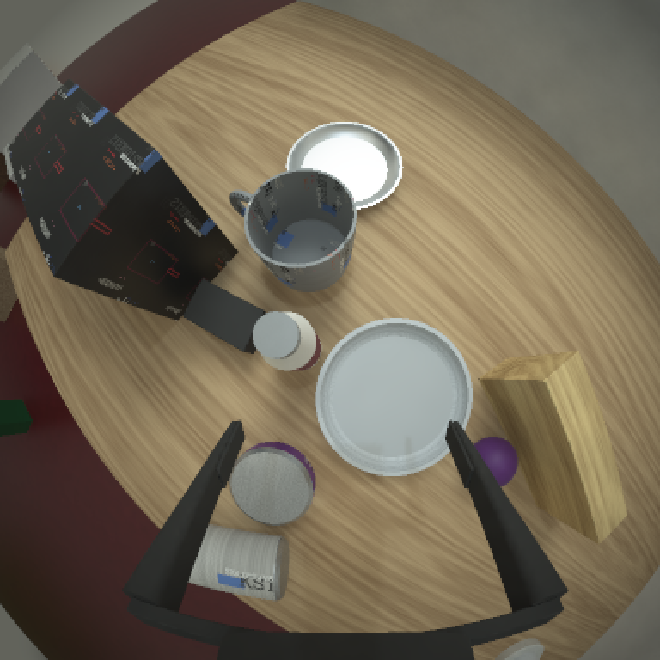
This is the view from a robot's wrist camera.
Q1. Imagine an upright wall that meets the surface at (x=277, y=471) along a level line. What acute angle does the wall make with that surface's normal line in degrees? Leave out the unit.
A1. 0

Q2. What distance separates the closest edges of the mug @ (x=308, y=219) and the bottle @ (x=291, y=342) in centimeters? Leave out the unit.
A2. 3

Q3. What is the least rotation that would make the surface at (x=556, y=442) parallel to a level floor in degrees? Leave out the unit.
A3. 90

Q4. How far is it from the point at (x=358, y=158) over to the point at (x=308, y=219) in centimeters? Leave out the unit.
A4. 10

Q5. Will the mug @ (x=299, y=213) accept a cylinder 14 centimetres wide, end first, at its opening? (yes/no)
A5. no

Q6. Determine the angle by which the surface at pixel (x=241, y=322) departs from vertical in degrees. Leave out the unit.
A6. 90

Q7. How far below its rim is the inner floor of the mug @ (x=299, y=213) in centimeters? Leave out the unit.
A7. 9

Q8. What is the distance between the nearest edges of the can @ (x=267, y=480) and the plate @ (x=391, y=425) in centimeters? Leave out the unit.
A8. 3

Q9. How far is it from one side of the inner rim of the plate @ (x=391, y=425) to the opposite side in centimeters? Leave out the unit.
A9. 15

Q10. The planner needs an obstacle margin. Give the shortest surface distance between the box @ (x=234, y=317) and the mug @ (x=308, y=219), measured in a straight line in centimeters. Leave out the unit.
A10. 3

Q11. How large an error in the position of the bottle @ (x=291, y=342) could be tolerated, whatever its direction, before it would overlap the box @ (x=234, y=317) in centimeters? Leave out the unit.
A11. 2

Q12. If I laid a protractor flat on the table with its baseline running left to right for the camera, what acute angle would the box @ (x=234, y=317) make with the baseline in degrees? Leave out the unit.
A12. 27

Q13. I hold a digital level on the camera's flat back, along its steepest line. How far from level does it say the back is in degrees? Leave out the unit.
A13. 8

